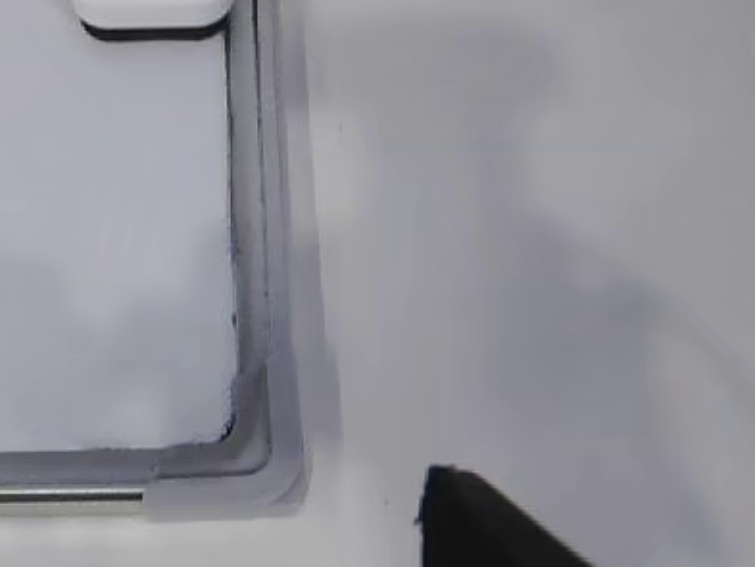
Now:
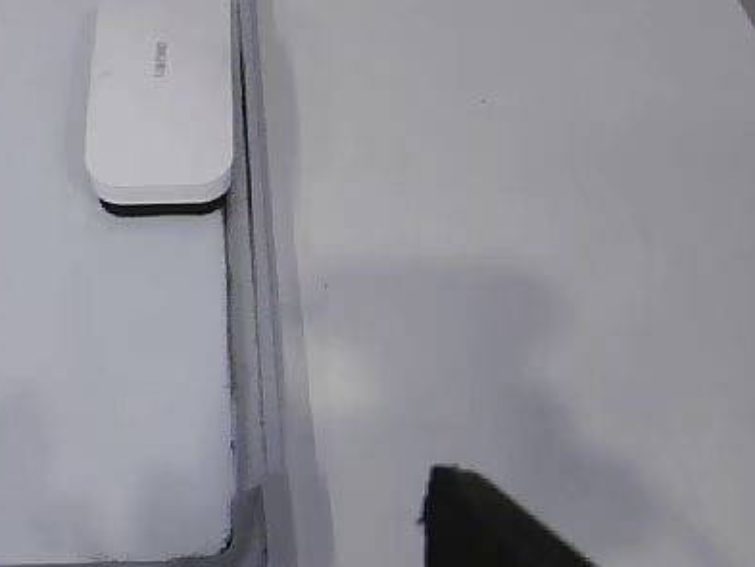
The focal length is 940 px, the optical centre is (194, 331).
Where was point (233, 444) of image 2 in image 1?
[235, 318]
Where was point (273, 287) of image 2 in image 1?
[282, 129]
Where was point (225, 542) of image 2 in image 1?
[226, 428]
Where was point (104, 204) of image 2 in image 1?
[88, 27]
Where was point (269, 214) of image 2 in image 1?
[278, 37]
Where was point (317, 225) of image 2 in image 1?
[334, 52]
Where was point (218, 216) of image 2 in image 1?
[218, 40]
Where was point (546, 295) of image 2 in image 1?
[591, 137]
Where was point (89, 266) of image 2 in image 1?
[71, 103]
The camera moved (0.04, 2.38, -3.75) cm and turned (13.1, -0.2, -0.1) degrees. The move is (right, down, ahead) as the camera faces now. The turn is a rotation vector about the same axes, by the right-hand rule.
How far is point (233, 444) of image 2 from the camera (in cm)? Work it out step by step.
Same point in image 1: (235, 318)
Lens distortion: small
Corrected for the turn = (235, 318) rotated by (-13.1, 0.2, 0.1) degrees = (239, 536)
Parallax in y = 536 − 444 = 92 px
Pixels from centre = 536 − 331 = 205 px
Depth = (focal length × move down − pixels from centre × move ahead) / parallax = (940 × 2.38 − 205 × (-3.75)) / 92 = (2237.2 − (-768.75)) / 92 = 3005.95 / 92 = 32.7 cm
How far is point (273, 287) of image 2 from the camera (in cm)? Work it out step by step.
Same point in image 1: (282, 129)
Lens distortion: small
Corrected for the turn = (282, 129) rotated by (-13.1, 0.2, 0.1) degrees = (283, 347)
Parallax in y = 347 − 287 = 60 px
Pixels from centre = 347 − 331 = 16 px
Depth = (focal length × move down − pixels from centre × move ahead) / parallax = (940 × 2.38 − 16 × (-3.75)) / 60 = (2237.2 − (-60)) / 60 = 2297.2 / 60 = 38.3 cm
